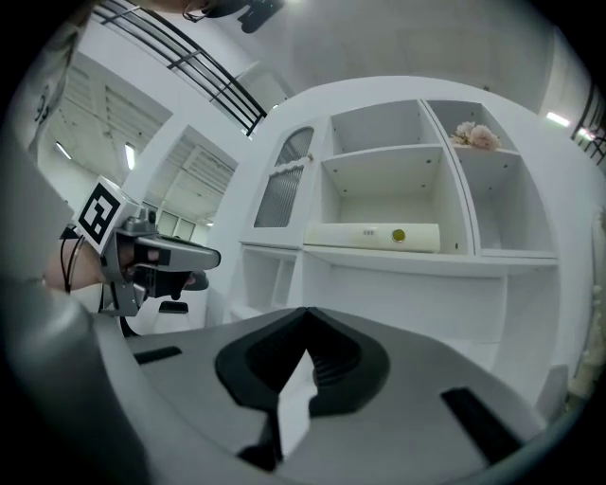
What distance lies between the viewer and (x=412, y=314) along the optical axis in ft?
1.208

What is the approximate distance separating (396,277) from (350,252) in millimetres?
261

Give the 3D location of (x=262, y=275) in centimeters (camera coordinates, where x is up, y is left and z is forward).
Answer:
(-16.0, 18.6, 61.1)

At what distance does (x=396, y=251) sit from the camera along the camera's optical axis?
0.865 feet

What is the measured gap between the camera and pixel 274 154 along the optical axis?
2.046 feet

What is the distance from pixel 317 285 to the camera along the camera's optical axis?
0.464m

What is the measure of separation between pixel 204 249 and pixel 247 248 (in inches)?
14.74

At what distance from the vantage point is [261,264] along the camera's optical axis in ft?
1.986

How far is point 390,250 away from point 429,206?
0.351m

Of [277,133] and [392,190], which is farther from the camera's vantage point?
[277,133]

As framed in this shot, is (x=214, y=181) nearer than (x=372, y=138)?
No

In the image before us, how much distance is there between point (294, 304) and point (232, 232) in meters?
0.924

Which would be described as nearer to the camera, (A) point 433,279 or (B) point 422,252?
(B) point 422,252

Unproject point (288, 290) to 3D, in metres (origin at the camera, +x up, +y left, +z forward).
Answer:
(-0.234, 0.075, 0.631)

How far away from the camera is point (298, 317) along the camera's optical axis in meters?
0.095

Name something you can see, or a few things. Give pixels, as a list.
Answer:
- pink ornament [477,136]

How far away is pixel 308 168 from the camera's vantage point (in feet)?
1.511

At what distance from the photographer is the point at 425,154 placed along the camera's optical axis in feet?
0.992
